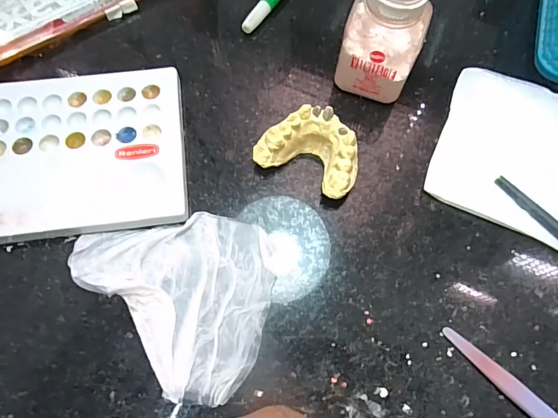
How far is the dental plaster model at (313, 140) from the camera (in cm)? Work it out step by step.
Edges: (260, 137), (355, 181)
True span ≈ 5.7 cm
Apparent span = √((355 - 260)² + (181 - 137)²) = 105 px
Focal length ≈ 400 px
Depth = focal length × true span / apparent span = 400 × 5.7 / 105 = 21.7 cm
